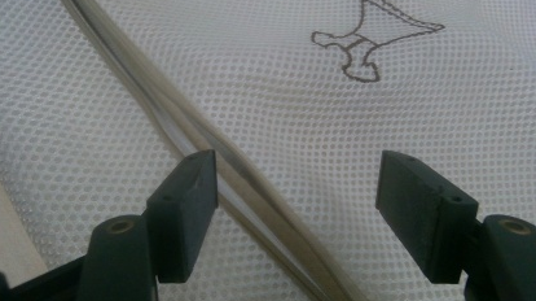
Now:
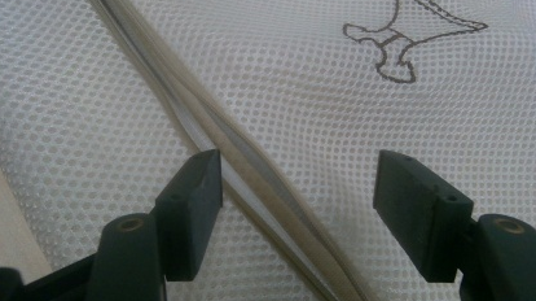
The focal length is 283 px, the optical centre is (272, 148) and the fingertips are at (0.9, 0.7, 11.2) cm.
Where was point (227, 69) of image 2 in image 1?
[203, 78]
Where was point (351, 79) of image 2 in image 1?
[319, 81]
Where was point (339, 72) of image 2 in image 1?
[308, 75]
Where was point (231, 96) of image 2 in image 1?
[207, 102]
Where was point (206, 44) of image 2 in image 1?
[184, 57]
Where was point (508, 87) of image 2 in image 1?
[467, 81]
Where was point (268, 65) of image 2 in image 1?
[241, 72]
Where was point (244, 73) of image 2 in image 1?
[218, 80]
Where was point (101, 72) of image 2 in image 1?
[89, 87]
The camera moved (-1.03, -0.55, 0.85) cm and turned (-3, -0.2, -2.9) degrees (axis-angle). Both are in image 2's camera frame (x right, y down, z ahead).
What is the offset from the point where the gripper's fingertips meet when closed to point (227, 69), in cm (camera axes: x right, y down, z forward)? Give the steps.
Same point in image 1: (203, 78)
Lens distortion: small
Corrected for the turn = (203, 78) rotated by (3, 0.2, 2.9) degrees = (207, 59)
Shift in x = 207 - 227 = -20 px
Pixels from centre = 207 - 272 = -65 px
Depth = (focal length * move right - pixels from centre * move ahead) / shift = (283 * (-1.03) - (-65) * 0.85) / (-20) = (-291.49 - (-55.25)) / (-20) = -236.24 / (-20) = 11.8 cm
Right of the camera = (x - centre x) * depth / focal length = (227 - 272) * 11.8 / 283 = -1.9 cm
Down from the camera = (y - centre y) * depth / focal length = (69 - 148) * 11.8 / 283 = -3.3 cm
Offset = (right, down, depth) - fingertips = (-1.9, -3.3, 11.8) - (0.9, 0.7, 11.2) = (-2.8, -4.0, 0.6) cm
Between the fingers? no
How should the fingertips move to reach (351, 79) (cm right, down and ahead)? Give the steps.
Same point in image 1: (319, 81)
Lens distortion: small
Corrected for the turn = (319, 81) rotated by (3, 0.2, 2.9) degrees = (324, 68)
Shift in x = 324 - 351 = -27 px
Pixels from centre = 324 - 272 = 52 px
Depth = (focal length * move right - pixels from centre * move ahead) / shift = (283 * (-1.03) - 52 * 0.85) / (-27) = (-291.49 - 44.2) / (-27) = -335.69 / (-27) = 12.4 cm
Right of the camera = (x - centre x) * depth / focal length = (351 - 272) * 12.4 / 283 = 3.5 cm
Down from the camera = (y - centre y) * depth / focal length = (79 - 148) * 12.4 / 283 = -3.0 cm
Offset = (right, down, depth) - fingertips = (3.5, -3.0, 12.4) - (0.9, 0.7, 11.2) = (2.6, -3.7, 1.2) cm
Between the fingers? no
